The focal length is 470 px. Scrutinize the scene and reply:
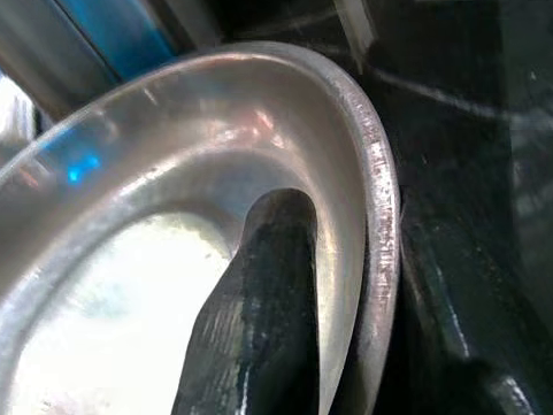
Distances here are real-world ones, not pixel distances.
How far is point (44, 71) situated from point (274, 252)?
18.7 centimetres

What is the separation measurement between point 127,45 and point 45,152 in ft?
0.20

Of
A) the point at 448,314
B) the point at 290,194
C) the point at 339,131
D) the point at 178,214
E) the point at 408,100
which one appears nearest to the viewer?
the point at 448,314

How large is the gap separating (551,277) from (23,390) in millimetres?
169

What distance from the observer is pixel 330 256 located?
0.429 ft

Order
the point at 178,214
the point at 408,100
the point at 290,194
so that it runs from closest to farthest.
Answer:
the point at 290,194, the point at 408,100, the point at 178,214

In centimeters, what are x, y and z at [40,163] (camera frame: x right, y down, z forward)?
(-10.4, -2.0, 20.4)

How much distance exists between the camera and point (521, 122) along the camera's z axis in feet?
0.43

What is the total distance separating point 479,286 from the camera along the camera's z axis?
6.4 cm

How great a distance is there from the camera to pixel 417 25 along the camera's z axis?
0.18 meters

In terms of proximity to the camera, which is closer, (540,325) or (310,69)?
(540,325)

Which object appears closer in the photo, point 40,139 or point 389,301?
point 389,301

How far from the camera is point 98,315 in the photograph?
170 mm

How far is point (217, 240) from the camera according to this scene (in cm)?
16.1

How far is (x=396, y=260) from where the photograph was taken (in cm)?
7.9

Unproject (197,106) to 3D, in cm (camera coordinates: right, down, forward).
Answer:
(-3.3, -4.2, 18.8)

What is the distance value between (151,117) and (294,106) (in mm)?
79

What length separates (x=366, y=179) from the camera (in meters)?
0.10

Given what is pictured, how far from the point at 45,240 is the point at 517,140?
0.617 ft

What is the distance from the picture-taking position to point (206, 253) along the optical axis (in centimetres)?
16.1

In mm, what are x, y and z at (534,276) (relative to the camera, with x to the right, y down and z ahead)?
(59, 16, 105)

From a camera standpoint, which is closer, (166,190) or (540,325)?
(540,325)

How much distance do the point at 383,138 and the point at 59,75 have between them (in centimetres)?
17.0
